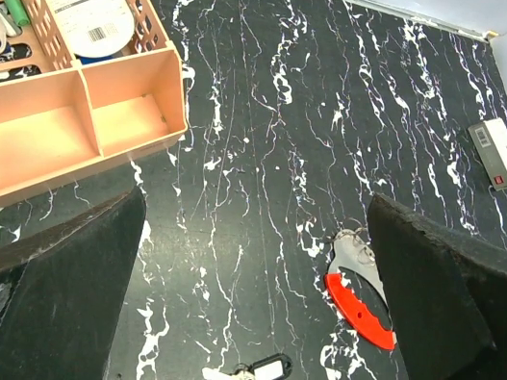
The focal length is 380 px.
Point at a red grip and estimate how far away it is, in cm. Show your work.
Position in the image: (354, 310)
Endpoints: (325, 276), (391, 349)
Size in the image = √((391 − 325)² + (349 − 276)²) = 98 px
Real size ≈ 11.6 cm
Distance from the camera = focal length × real size / size in the image = 380 × 11.6 / 98 = 45.0 cm
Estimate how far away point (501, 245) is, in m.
0.589
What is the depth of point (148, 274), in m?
0.342
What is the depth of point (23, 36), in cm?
35.1
